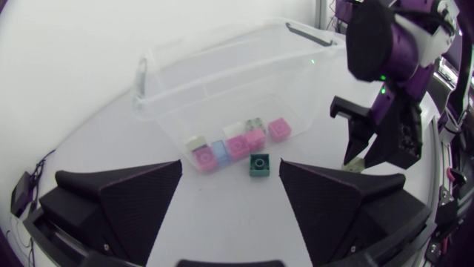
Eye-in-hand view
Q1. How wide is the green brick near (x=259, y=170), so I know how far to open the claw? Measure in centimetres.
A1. 3.1 centimetres.

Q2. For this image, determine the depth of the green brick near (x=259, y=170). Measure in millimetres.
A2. 248 millimetres.

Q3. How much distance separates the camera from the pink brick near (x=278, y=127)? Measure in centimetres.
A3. 26.6 centimetres.

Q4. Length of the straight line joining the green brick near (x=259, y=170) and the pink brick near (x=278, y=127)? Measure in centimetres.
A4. 7.6 centimetres.

